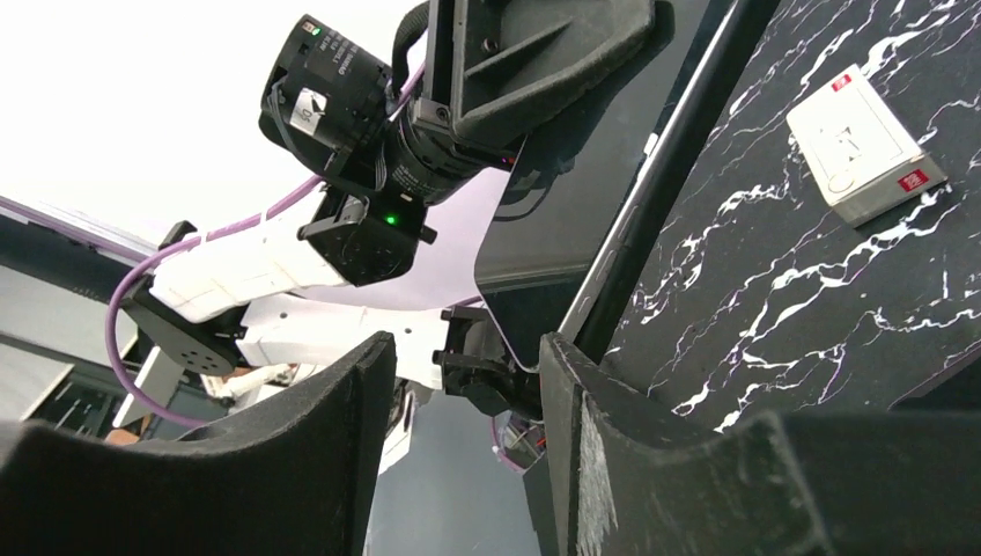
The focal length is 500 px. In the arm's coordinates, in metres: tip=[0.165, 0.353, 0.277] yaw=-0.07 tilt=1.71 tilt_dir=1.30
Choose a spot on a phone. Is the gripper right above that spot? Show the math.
Phone: pixel (557, 221)
Spot straight below the gripper: below the image
Error right in the image: about 0.034 m
Error up in the image: about 0.035 m
Image right, in the arm's axes = (cos(yaw), sin(yaw)) = (cos(-0.07), sin(-0.07)) = (0.998, -0.070)
Image up, in the arm's axes = (-sin(yaw), cos(yaw)) = (0.070, 0.998)
Move = error right * image right + error up * image up = 0.034 * (0.998, -0.070) + 0.035 * (0.070, 0.998) = (0.036, 0.033) m
Target = tip + move = (0.165, 0.353) + (0.036, 0.033) = (0.201, 0.386) m
Distance to move = sqrt(0.036^2 + 0.033^2) = 0.049 m
Lined up (within 0.02 m)? 0.049 >= 0.02, so no
